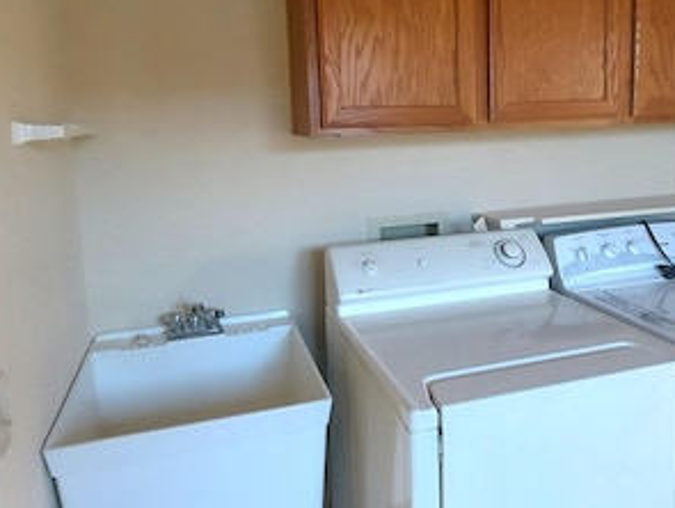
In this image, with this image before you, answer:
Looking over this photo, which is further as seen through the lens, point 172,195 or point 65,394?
point 172,195

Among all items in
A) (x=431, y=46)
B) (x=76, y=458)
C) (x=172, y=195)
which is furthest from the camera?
(x=172, y=195)

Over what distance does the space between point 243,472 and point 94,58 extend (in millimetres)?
1204

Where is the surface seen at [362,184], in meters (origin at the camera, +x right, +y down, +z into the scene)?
(0.10, -0.25, 1.97)

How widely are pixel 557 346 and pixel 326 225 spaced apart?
86 centimetres

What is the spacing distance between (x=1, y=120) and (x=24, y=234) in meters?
0.24

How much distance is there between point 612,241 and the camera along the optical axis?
1959 mm

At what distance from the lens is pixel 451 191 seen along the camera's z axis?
6.75 ft

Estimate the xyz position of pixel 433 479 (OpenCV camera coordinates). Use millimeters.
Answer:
(198, 430, 1202)

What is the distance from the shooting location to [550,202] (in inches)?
84.7

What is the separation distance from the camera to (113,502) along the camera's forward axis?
1379mm

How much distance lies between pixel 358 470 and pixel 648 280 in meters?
1.16

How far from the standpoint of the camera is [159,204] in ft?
6.03

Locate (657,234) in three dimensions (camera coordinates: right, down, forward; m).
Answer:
(1.16, -0.08, 2.02)

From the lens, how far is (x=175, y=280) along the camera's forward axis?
6.23 feet

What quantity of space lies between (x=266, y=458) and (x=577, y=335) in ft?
2.69

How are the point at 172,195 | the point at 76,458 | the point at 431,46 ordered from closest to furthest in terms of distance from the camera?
the point at 76,458
the point at 431,46
the point at 172,195

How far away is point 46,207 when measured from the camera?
1.41 meters

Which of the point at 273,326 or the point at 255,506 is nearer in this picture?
the point at 255,506

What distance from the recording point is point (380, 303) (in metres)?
1.75

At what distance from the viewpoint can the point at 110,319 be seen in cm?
188

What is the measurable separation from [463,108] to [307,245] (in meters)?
0.69

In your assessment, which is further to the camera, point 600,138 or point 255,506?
point 600,138
